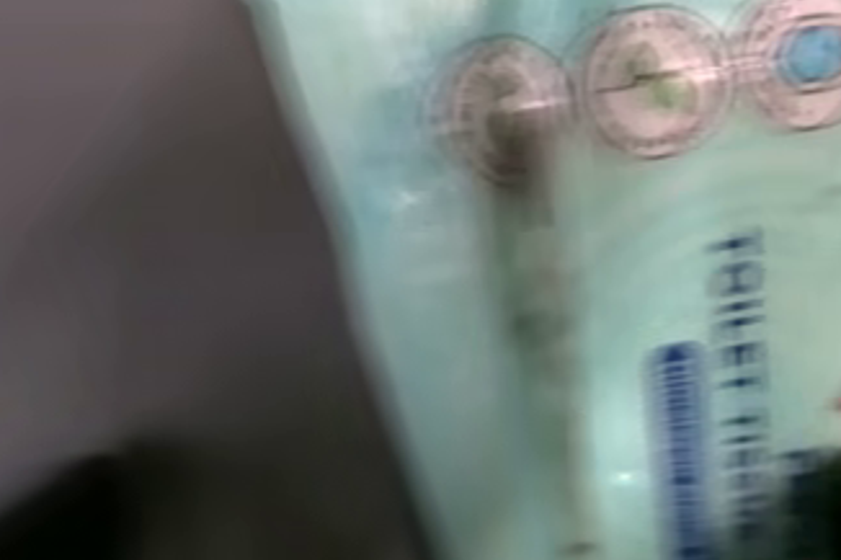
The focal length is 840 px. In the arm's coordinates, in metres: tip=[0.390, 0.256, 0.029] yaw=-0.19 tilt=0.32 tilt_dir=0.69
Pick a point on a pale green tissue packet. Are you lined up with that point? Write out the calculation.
Pale green tissue packet: pixel (731, 254)
Where the gripper would land: (466, 499)
Offset right in the image ≈ 0.024 m
Offset up in the image ≈ 0.031 m
Image right, in the arm's axes = (cos(yaw), sin(yaw)) = (cos(-0.19), sin(-0.19)) = (0.982, -0.189)
Image up, in the arm's axes = (-sin(yaw), cos(yaw)) = (0.189, 0.982)
Move = offset right × image right + offset up × image up = 0.024 × (0.982, -0.189) + 0.031 × (0.189, 0.982) = (0.029, 0.026) m
Target = tip + move = (0.390, 0.256) + (0.029, 0.026) = (0.419, 0.282) m
Distance to move = √(0.029² + 0.026²) = 0.039 m
Lined up (within 0.02 m)? 0.039 ≥ 0.02, so no
